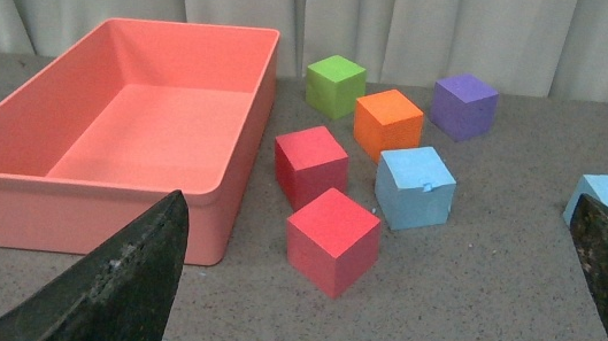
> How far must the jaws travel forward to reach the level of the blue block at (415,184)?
0.275 meters.
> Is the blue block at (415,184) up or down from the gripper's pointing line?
Down.
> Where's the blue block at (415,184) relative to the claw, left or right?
Right.
